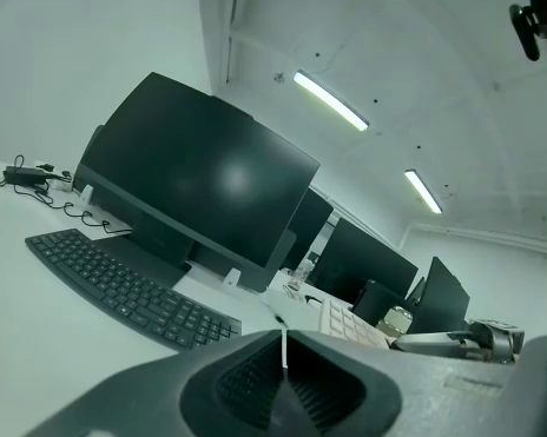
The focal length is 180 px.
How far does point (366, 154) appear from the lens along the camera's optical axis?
299.0 cm

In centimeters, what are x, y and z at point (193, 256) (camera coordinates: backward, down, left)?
(-52.0, 11.3, 24.8)

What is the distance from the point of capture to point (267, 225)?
15.68 inches

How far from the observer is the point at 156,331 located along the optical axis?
7.42 inches

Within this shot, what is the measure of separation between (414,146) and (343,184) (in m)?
1.359

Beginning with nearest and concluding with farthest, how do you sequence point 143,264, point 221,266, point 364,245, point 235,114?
point 143,264, point 235,114, point 221,266, point 364,245

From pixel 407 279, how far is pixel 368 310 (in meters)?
0.408

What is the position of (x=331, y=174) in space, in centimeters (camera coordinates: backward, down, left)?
(-313.2, -80.8, -104.8)

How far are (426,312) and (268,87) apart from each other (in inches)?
141.01

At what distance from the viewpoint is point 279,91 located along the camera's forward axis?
9.115 ft

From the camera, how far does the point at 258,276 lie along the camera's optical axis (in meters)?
0.546

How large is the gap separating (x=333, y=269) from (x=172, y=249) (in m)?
0.705

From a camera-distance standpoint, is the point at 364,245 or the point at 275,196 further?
the point at 364,245

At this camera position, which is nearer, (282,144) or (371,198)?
(282,144)

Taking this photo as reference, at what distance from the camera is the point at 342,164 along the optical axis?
3162 millimetres

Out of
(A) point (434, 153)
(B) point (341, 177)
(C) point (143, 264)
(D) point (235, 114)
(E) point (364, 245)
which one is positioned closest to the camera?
(C) point (143, 264)

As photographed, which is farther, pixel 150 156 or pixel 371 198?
pixel 371 198

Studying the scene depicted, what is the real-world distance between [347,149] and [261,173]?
129.05 inches

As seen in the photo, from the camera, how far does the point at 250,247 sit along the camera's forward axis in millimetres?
386

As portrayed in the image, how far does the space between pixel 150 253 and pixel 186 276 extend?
0.368 ft

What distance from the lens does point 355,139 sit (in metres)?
2.851

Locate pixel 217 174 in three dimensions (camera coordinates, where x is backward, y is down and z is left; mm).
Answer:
(-381, -97, 122)

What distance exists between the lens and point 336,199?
3129 millimetres
